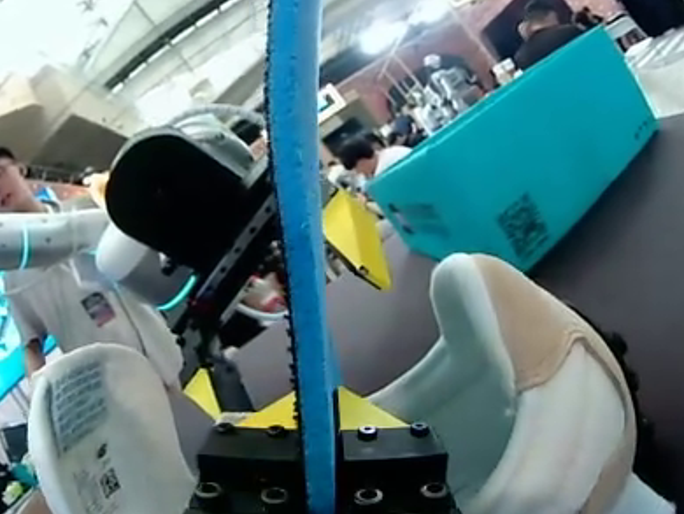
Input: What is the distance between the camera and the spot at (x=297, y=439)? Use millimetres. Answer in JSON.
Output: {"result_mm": 79}
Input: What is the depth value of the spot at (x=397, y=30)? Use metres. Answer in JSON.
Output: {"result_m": 5.911}
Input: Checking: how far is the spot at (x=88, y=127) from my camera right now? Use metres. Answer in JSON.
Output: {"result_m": 4.535}
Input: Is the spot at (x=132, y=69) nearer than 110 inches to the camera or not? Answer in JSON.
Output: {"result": false}
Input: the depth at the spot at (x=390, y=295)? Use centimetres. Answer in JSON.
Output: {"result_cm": 51.5}
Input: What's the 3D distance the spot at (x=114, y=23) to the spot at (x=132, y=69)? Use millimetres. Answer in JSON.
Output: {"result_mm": 994}
